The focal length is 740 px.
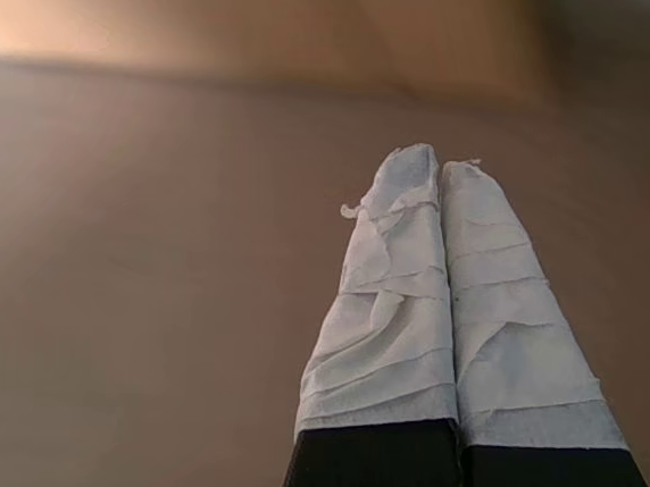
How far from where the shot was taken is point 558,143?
70.0 centimetres

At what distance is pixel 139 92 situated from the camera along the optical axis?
89.3cm

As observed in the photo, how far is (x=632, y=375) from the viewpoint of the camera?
2.051ft

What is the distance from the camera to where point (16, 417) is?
2.737 feet

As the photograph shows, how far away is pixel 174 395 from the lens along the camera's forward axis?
76.8cm

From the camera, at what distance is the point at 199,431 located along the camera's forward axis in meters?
0.744

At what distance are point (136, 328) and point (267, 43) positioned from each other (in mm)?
332

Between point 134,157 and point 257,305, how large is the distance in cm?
24.9

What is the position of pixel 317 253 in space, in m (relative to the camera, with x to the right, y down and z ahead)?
(-0.006, 0.009, 0.753)

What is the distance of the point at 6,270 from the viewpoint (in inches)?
35.28

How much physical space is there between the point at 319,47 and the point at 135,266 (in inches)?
12.42

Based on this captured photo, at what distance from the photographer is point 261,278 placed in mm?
767

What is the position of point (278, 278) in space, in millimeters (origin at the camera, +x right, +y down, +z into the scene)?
(-45, 35, 760)

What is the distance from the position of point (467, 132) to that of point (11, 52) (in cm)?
61.5

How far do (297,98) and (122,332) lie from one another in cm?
31.7

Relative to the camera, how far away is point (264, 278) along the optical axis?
0.766m

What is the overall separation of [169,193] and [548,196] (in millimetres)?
411

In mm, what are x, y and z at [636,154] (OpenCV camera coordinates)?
(292, -83, 673)
